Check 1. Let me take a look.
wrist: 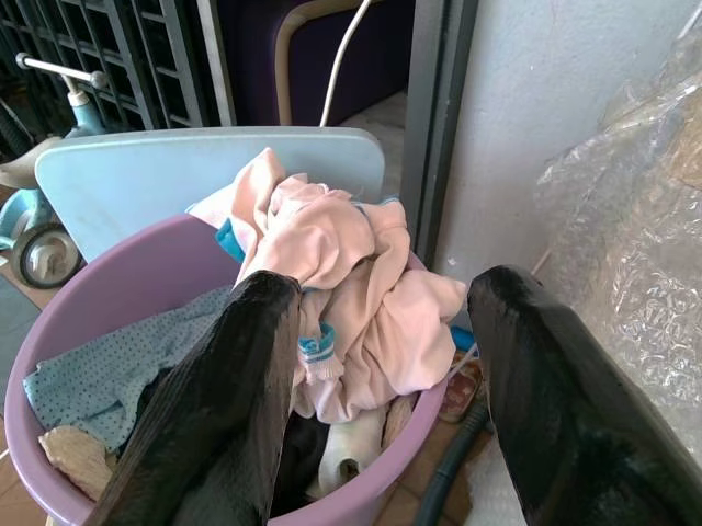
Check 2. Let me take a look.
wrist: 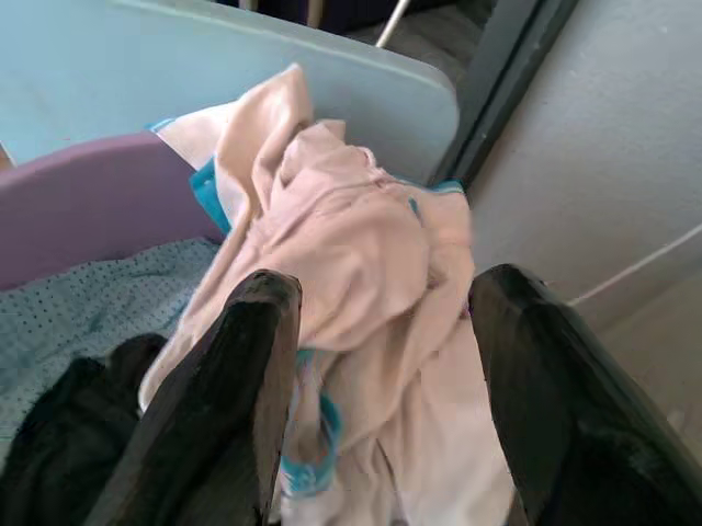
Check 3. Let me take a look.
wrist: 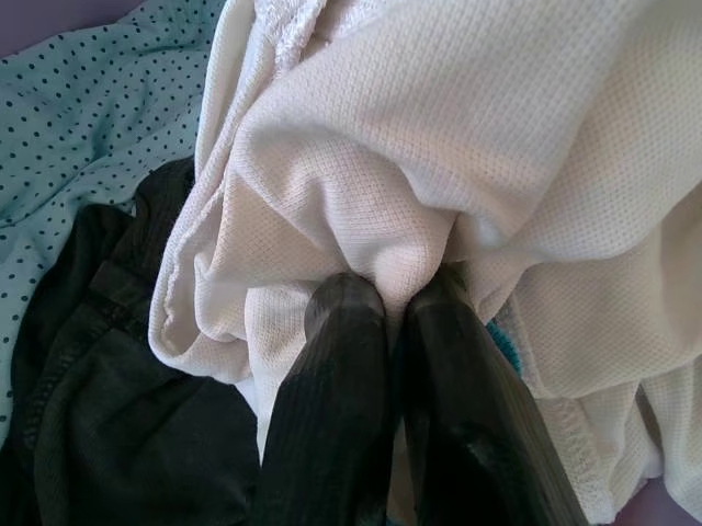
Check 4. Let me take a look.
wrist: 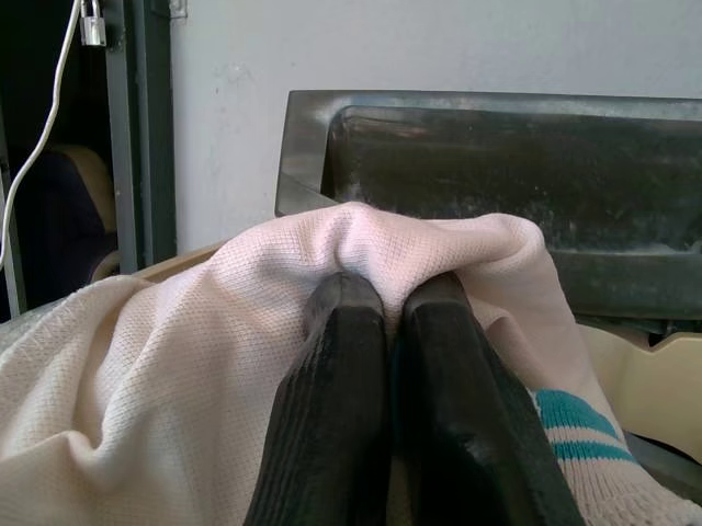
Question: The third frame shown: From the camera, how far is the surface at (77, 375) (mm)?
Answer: That's 218 millimetres.

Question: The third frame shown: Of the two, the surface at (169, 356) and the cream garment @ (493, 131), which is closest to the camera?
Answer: It's the cream garment @ (493, 131).

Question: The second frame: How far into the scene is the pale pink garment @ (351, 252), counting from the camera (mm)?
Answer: Maybe 186 millimetres.

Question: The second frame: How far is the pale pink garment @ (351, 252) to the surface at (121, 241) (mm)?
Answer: The distance is about 211 millimetres.

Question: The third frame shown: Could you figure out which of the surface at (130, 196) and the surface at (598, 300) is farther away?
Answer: The farther one is the surface at (130, 196).

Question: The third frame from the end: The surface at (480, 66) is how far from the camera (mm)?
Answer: Looks like 603 millimetres.

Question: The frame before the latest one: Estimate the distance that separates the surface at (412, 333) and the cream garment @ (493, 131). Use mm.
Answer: It's about 33 millimetres.

